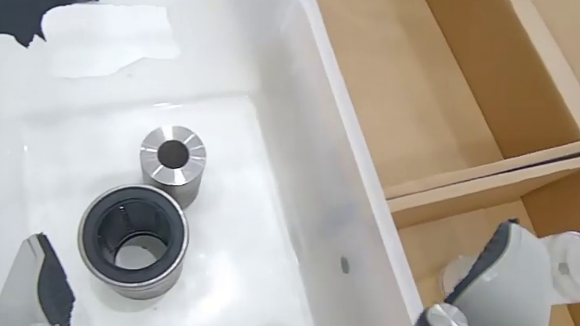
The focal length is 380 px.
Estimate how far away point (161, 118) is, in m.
0.274
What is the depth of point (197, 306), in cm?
24.1
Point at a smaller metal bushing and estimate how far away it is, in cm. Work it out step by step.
Pixel: (171, 155)
Opposite edges: (143, 139), (201, 178)
Span in pixels = sqrt((201 - 143)**2 + (178 - 139)**2) = 70 px
Real span ~ 4.0 cm
Depth = focal length * real span / span in pixels = 380 * 4.0 / 70 = 21.7 cm
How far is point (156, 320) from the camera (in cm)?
23.3
